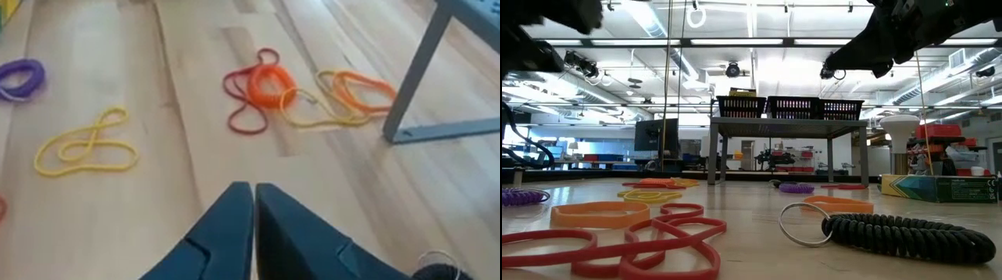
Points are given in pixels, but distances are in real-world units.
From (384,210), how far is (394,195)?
0.059 feet

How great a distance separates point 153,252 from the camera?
288 millimetres

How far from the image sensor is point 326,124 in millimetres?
402

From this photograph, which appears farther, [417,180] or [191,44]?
[191,44]

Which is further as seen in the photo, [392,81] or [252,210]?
[392,81]

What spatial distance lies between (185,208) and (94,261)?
0.229 feet

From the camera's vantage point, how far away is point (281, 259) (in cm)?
7.8

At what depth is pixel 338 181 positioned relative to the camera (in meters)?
0.354

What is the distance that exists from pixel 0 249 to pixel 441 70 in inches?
17.14

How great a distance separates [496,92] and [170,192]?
0.345 meters

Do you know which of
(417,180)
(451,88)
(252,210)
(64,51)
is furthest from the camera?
(451,88)

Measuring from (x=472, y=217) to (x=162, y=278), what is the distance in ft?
1.093

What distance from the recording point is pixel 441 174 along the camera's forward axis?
37.3 centimetres

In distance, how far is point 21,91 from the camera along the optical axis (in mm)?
380

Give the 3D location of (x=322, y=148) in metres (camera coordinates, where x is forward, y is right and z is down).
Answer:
(0.378, 0.058, 0.007)

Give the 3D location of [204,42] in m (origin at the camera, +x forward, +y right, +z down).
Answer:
(0.476, -0.048, -0.102)

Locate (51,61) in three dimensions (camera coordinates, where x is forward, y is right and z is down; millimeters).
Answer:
(422, -190, -75)

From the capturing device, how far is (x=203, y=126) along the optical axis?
38.1 centimetres

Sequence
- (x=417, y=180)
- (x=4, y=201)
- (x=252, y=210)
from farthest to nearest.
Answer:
(x=417, y=180), (x=4, y=201), (x=252, y=210)

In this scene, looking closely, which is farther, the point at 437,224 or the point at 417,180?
the point at 417,180

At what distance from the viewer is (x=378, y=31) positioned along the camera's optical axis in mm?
536

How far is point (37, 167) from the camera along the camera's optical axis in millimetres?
324

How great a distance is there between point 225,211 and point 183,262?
2.2 cm
